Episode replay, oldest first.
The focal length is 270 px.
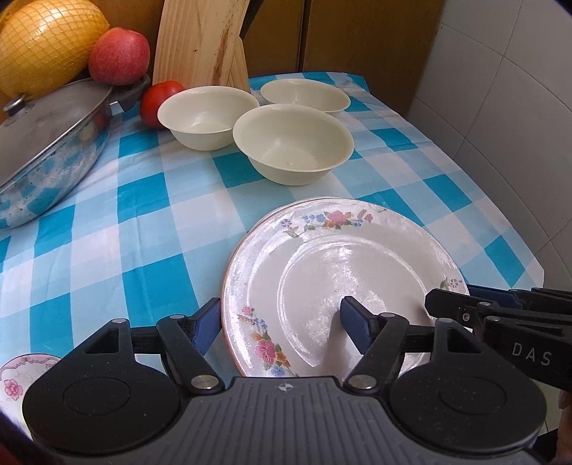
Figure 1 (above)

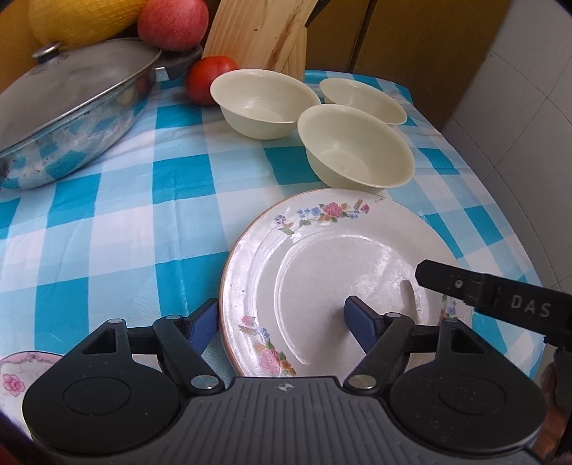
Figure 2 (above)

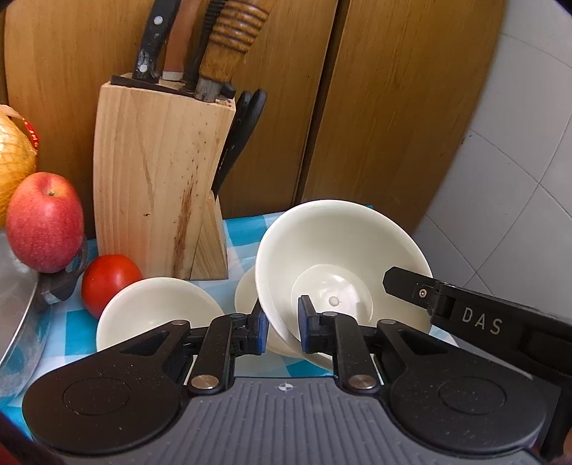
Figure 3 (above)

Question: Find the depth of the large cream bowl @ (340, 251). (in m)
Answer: 0.184 m.

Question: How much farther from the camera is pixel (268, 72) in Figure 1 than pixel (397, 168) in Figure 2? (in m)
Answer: 0.202 m.

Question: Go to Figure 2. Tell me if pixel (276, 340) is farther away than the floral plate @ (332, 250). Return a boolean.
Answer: False

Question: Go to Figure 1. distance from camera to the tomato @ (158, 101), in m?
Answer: 0.271 m.

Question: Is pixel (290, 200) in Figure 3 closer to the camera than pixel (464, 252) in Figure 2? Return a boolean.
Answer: False

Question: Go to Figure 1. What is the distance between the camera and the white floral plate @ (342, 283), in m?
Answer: 0.174 m.

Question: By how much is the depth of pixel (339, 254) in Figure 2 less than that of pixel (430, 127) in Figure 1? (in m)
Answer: 0.438 m.

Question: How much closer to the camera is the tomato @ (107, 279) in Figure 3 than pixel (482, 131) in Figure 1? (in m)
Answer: 0.262 m.

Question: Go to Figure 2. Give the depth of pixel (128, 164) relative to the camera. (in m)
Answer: 0.222 m.

